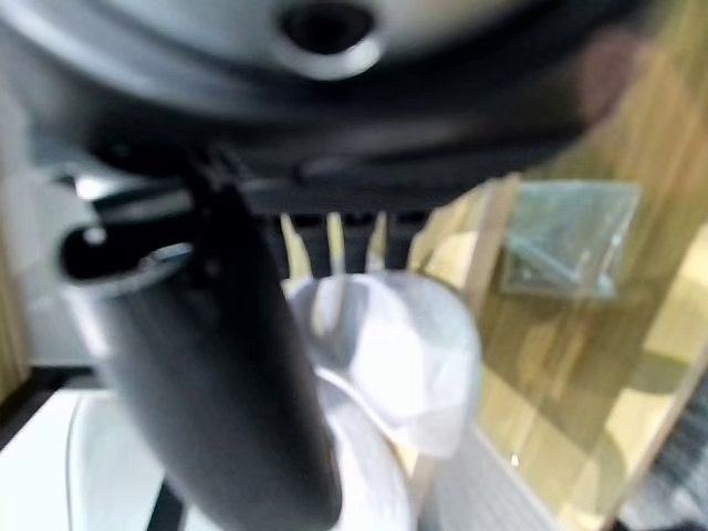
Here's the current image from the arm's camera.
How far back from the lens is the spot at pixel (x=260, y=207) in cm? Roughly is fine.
Close to 6 cm.
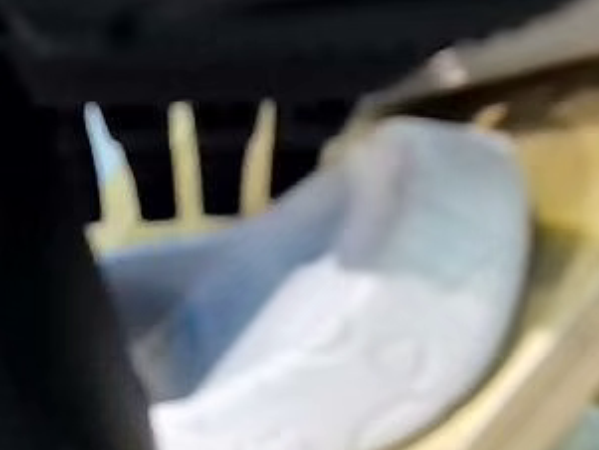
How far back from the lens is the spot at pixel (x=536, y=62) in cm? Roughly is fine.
Close to 13 cm.
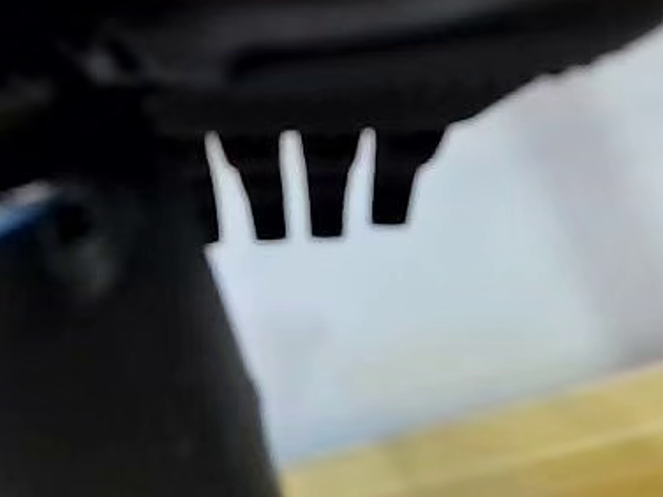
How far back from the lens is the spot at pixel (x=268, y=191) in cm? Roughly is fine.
Close to 14 cm.
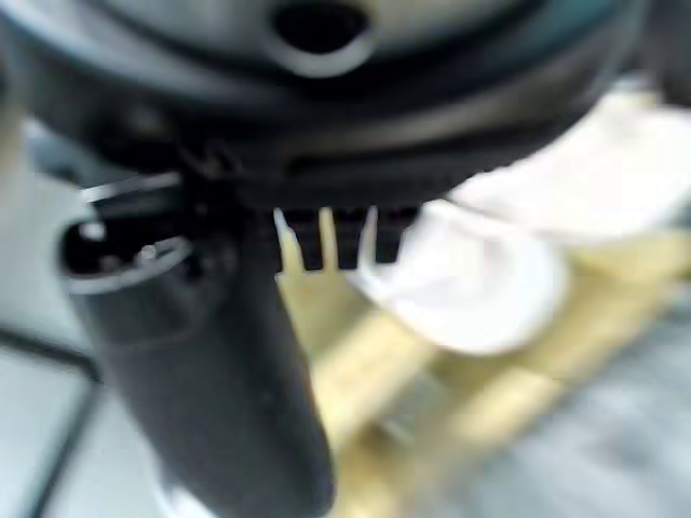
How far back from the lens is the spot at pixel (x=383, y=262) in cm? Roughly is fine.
Close to 13 cm.
